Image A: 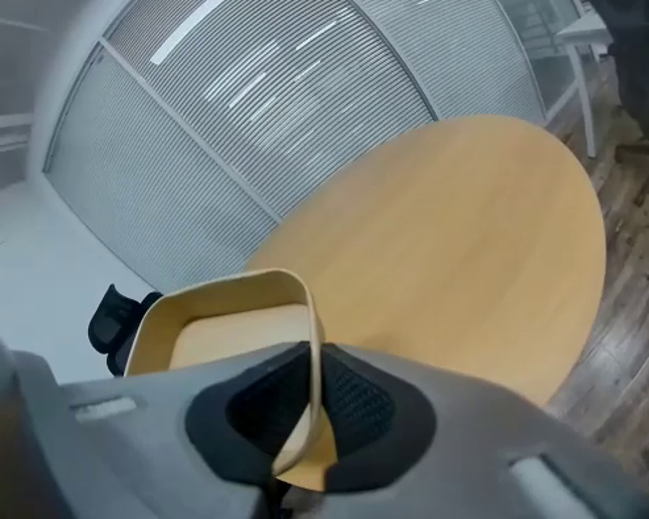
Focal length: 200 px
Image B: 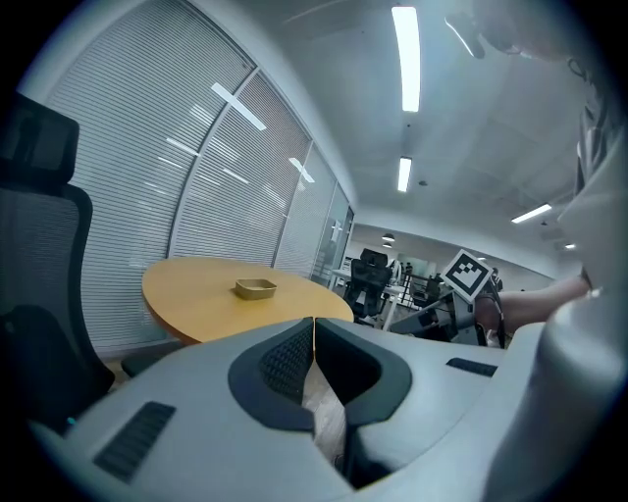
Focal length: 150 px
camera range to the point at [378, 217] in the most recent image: 4737 millimetres
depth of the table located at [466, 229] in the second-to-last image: 241 millimetres
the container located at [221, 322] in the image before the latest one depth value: 157 millimetres
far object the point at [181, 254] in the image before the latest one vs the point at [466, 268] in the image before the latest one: the point at [181, 254] in the image before the latest one
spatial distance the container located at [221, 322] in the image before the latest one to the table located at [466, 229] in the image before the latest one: 309 millimetres
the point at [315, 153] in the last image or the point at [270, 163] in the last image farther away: the point at [315, 153] in the last image
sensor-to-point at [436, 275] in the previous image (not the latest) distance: 232 millimetres
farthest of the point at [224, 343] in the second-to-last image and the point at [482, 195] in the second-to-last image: the point at [482, 195] in the second-to-last image
